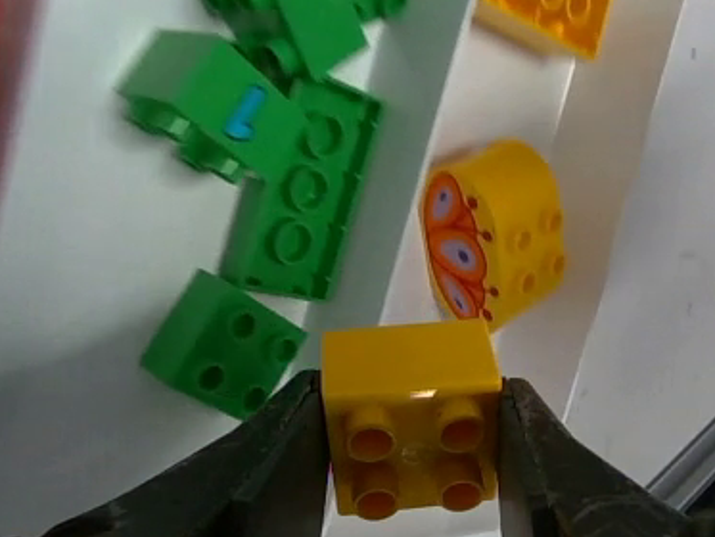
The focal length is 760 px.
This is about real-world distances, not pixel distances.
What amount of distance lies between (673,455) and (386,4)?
0.367m

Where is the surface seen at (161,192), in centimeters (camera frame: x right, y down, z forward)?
(-5.1, -2.0, 20.8)

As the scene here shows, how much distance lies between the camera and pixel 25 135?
0.184m

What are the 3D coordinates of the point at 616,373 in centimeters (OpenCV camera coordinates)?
(13.8, 5.6, 38.7)

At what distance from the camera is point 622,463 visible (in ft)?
1.373

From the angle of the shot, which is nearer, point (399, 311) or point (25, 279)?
point (25, 279)

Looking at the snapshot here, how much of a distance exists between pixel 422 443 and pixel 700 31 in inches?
12.17

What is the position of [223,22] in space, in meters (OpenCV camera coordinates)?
(-0.034, -0.064, 0.205)

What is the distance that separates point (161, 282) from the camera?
214 millimetres

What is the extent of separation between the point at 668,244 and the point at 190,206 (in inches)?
10.74

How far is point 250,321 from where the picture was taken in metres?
0.212

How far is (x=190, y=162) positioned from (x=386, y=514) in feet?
0.342

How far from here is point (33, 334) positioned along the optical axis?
7.73 inches

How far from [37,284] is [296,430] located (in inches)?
4.31

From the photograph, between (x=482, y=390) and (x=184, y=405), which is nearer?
(x=482, y=390)

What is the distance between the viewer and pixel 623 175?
28.0 centimetres

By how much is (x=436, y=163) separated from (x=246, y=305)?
9.5 cm

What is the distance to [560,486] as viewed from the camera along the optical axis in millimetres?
86

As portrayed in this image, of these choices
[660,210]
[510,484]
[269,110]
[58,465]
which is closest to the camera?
[510,484]

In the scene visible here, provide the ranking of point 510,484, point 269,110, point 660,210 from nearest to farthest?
point 510,484 < point 269,110 < point 660,210

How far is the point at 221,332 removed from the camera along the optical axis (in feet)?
0.677

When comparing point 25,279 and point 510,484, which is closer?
point 510,484

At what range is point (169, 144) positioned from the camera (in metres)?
0.206
